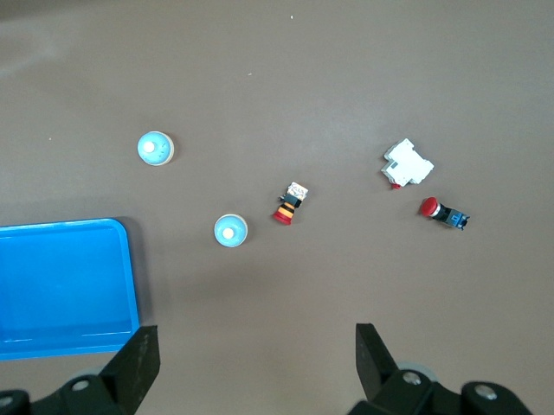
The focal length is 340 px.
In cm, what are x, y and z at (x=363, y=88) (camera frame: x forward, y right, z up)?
(62.4, 15.9, 22.5)

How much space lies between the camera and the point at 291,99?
2.064ft

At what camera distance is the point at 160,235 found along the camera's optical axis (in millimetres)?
661

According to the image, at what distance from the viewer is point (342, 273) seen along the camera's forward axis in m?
0.662

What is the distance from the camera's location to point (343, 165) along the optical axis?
2.099ft

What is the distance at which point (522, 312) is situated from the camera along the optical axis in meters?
0.662

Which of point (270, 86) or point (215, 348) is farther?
point (215, 348)

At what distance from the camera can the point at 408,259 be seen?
65.6 centimetres

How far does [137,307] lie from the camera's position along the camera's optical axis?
0.646m

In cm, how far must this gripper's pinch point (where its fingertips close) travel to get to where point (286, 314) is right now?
53.2

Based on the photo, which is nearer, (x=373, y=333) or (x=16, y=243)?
(x=373, y=333)

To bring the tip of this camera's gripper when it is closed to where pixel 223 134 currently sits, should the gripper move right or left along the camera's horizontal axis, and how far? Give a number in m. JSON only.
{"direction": "left", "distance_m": 0.094}

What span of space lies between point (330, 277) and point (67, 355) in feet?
1.871

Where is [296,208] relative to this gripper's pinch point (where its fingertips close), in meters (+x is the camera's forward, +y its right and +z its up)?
(0.487, 0.045, 0.060)

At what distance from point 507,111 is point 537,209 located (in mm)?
197

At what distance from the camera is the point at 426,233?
0.650 m

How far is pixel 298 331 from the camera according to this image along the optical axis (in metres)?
0.676

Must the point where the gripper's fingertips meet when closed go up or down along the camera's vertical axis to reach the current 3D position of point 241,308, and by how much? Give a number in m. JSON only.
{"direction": "down", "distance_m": 0.140}

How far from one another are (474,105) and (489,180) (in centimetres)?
14.4

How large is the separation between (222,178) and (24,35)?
457 mm

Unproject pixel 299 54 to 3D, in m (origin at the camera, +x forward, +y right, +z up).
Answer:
(0.620, 0.037, 0.287)

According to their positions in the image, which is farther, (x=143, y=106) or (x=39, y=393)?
(x=39, y=393)

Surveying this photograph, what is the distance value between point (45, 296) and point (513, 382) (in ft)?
3.185

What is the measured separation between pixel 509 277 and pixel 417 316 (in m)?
0.195

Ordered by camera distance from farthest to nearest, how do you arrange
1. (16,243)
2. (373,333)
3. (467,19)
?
1. (16,243)
2. (467,19)
3. (373,333)

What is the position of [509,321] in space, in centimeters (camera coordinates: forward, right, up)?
(66.5, 46.2, -22.6)

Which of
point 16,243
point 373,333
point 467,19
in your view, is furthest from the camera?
point 16,243
